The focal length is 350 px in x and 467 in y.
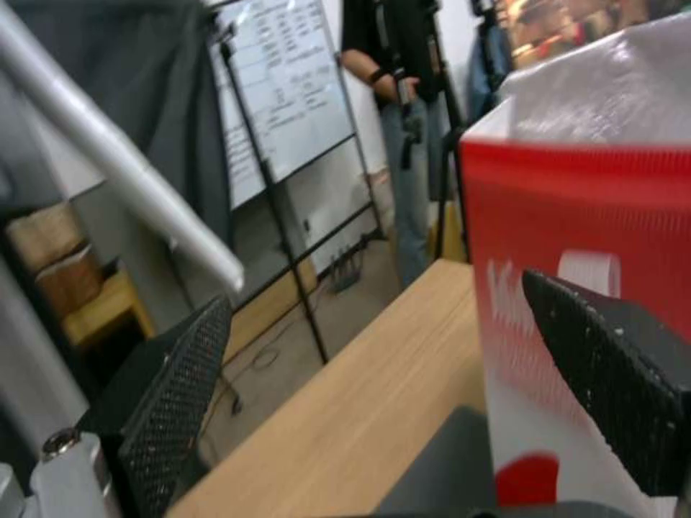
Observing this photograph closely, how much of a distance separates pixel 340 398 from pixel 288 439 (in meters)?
0.093

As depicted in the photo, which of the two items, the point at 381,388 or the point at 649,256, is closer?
the point at 649,256

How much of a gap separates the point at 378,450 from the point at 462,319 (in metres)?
0.222

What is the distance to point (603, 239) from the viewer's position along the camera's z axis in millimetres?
197

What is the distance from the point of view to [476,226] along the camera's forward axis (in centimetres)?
26.1

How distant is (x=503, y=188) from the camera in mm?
233

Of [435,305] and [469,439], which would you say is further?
[435,305]

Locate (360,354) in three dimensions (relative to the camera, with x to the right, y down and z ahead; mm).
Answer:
(28, 125, 628)

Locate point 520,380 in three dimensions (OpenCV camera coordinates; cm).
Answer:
(13.6, 7.0, 27.1)

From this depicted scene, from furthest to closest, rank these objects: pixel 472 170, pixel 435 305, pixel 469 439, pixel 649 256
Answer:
pixel 435 305, pixel 469 439, pixel 472 170, pixel 649 256

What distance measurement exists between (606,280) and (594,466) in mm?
112

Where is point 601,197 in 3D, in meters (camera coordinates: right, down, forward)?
(0.141, -0.026, 0.192)

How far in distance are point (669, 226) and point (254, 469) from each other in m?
0.532

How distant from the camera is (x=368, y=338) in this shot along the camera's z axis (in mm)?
651

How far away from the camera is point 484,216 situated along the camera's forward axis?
0.253m

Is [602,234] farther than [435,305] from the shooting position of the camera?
No

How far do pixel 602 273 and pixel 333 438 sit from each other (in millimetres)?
409

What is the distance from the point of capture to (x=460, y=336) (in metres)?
0.564

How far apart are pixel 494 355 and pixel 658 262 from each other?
0.126 meters

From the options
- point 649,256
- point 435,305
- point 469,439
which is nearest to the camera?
point 649,256

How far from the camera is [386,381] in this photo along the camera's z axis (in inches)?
22.05

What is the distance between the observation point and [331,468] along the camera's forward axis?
48.6 centimetres

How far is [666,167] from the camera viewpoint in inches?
6.57
